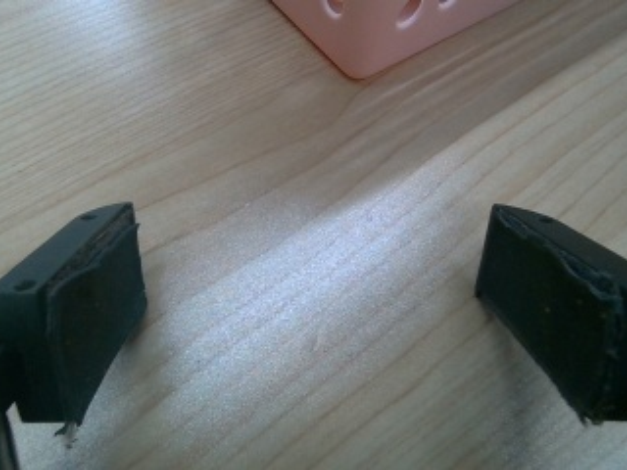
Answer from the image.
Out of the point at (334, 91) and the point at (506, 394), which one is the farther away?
the point at (334, 91)

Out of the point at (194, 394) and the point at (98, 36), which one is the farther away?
the point at (98, 36)

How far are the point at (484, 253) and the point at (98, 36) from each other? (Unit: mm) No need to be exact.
133 mm

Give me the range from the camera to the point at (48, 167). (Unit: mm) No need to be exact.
110 mm

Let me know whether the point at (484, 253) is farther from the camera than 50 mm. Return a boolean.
true

